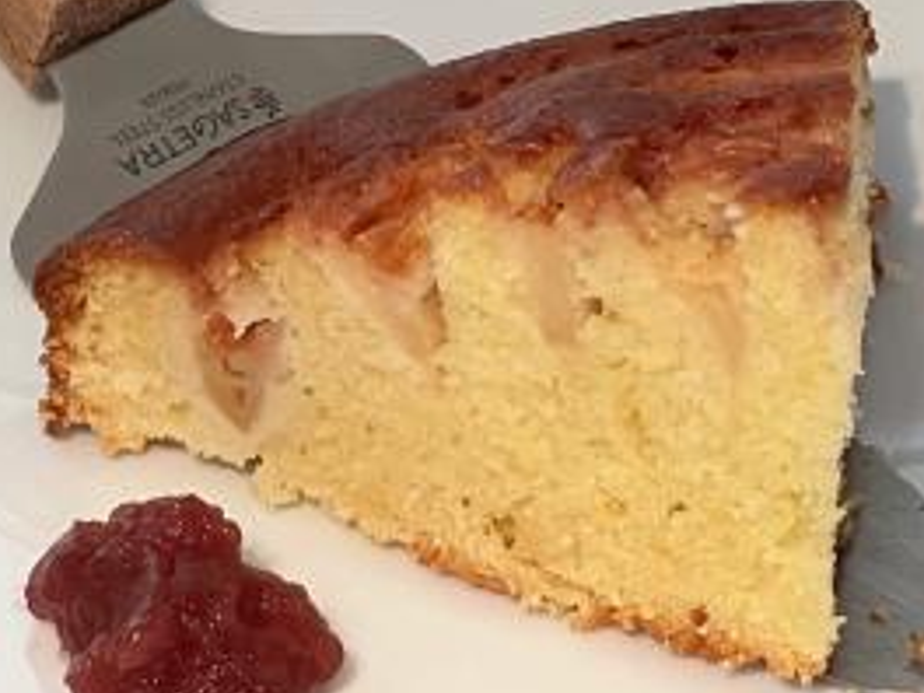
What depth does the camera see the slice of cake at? 65.3 centimetres
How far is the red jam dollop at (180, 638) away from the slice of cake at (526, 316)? 5.7 centimetres
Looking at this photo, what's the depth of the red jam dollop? 63.2 centimetres
